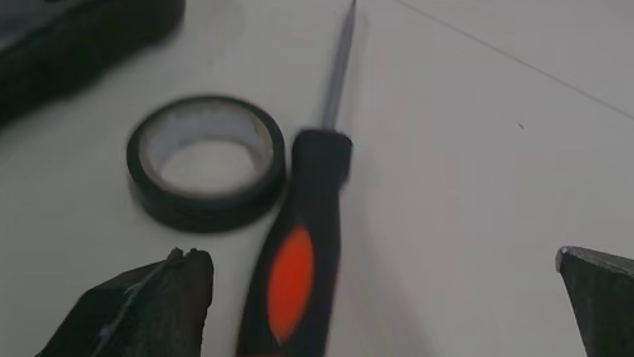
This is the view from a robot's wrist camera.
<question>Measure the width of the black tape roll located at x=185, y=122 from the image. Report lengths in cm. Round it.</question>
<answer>About 5cm, judging by the image.</answer>
